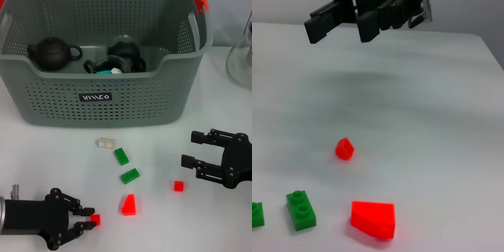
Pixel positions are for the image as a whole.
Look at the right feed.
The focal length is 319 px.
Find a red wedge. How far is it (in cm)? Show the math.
Pixel: (372, 219)
Endpoints: (350, 219), (395, 222)
Span in pixels = √((395 − 350)² + (222 − 219)²) = 45 px
True span ≈ 3.4 cm
Depth = focal length × true span / span in pixels = 319 × 3.4 / 45 = 24.1 cm
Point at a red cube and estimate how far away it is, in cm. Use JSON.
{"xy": [345, 148], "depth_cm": 30.9}
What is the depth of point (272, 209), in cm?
25.5
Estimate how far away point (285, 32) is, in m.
0.749
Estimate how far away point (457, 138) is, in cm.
34.8
